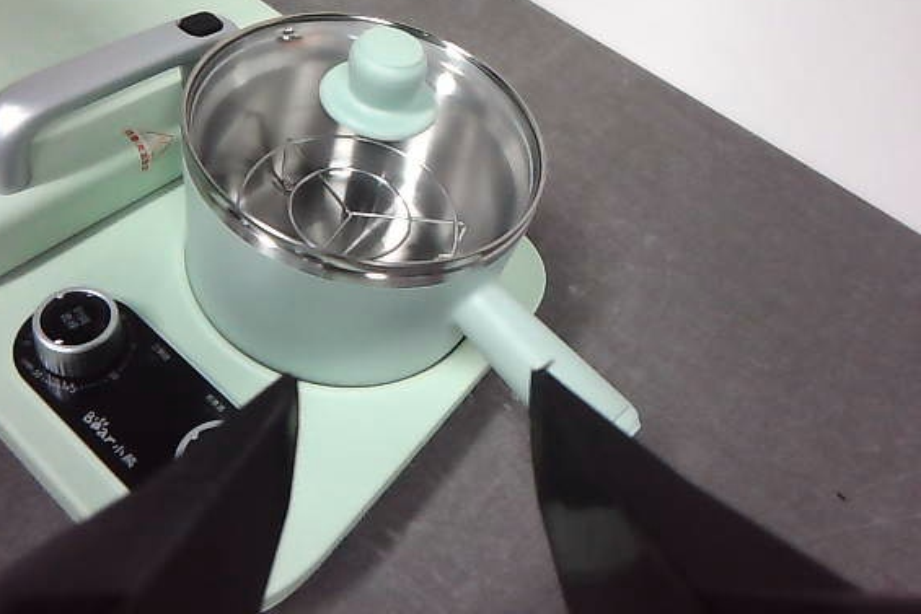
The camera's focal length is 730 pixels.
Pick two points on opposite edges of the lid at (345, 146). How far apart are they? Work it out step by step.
Real span ~ 15.1 cm
Endpoints: (183, 125), (542, 172)
Span in the image = sqrt((542 - 183)**2 + (172 - 125)**2) = 362 px
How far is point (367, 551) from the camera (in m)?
0.341
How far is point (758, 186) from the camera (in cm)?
59.3
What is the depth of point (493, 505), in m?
0.370
